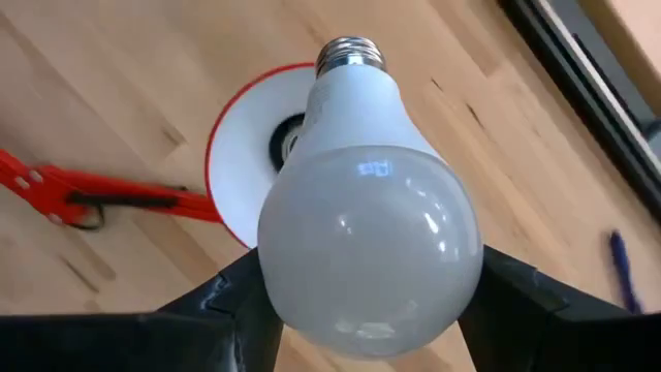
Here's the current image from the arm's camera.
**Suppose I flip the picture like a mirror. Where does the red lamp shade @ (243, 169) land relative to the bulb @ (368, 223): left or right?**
right

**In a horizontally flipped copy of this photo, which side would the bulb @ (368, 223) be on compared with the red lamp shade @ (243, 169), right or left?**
left

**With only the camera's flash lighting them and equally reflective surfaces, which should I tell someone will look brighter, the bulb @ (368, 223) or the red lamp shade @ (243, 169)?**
the bulb

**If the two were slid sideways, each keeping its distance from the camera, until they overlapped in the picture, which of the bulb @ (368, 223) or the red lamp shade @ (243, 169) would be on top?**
the bulb

